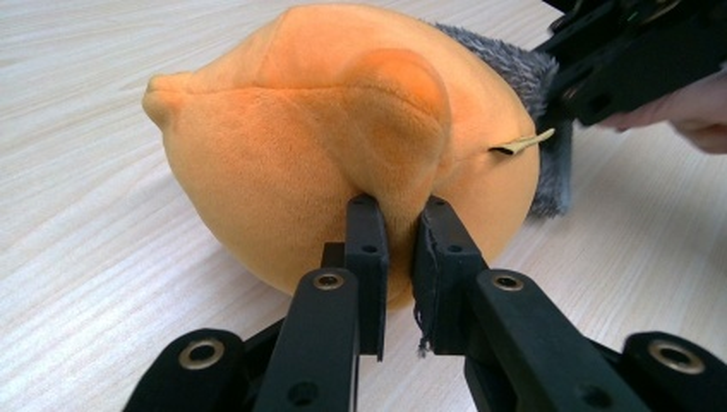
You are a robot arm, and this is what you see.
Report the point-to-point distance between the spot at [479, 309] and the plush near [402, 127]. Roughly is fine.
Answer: ~44 millimetres
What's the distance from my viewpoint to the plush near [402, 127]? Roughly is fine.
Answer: ~87 millimetres
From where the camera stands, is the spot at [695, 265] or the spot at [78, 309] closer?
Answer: The spot at [78, 309]
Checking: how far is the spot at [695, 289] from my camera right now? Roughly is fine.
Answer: ~219 millimetres
